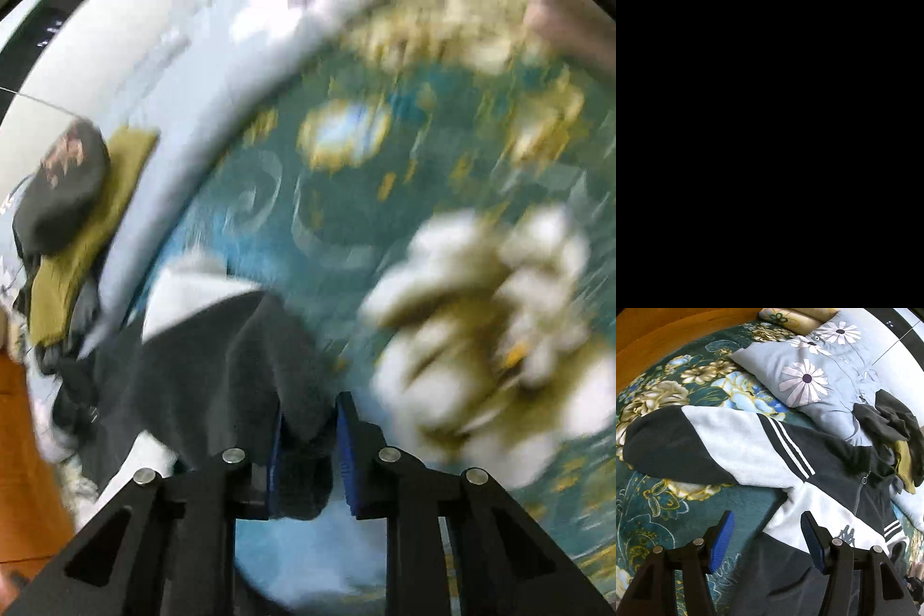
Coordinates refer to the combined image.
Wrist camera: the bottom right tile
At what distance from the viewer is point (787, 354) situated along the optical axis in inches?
12.76

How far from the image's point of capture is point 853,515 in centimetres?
29.1

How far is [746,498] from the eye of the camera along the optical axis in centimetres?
23.5

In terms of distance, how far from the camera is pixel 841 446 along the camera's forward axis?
32.1 centimetres

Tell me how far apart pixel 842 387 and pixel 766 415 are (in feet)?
0.900

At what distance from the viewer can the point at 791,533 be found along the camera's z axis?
233 millimetres

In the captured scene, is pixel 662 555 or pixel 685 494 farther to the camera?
pixel 685 494

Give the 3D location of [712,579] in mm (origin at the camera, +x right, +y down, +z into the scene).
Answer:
(-92, 189, 164)

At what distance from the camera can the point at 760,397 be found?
318 millimetres

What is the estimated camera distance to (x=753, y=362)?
30.9 cm

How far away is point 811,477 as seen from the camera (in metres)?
0.282

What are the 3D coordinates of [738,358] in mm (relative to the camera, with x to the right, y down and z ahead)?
(-82, -281, 315)

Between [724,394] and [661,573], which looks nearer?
[661,573]

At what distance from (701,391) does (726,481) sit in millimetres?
210

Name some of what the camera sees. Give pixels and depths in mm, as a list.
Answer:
- grey-blue daisy pillow (806, 369): 321 mm
- green floral bedspread (645, 497): 174 mm

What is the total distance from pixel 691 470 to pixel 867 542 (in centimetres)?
44.1

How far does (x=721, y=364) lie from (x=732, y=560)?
0.450m

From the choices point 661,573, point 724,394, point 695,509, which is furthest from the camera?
point 724,394
